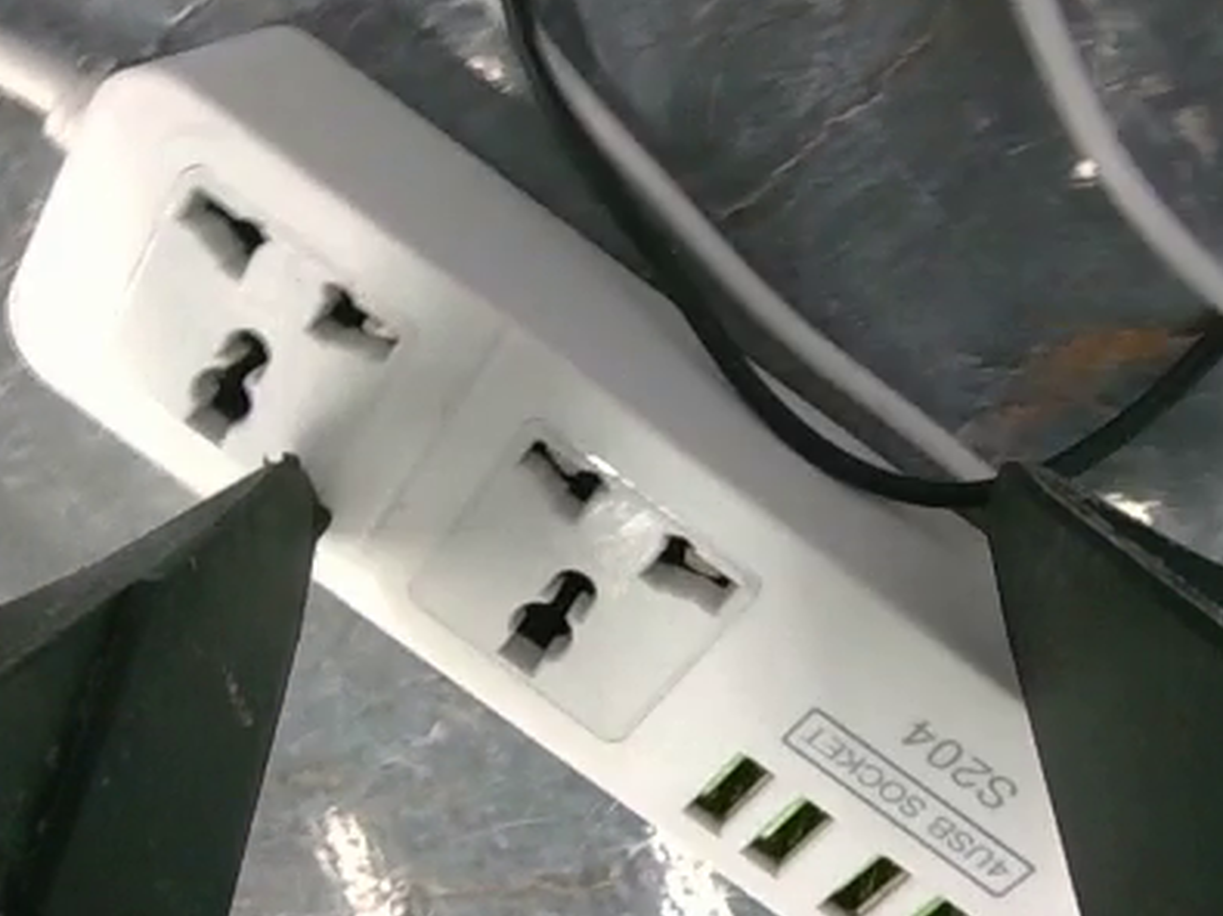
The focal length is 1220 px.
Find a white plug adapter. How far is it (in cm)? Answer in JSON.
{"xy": [270, 267], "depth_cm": 14.2}
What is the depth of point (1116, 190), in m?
0.138
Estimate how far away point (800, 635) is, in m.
0.144
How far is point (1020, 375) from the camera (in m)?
0.158
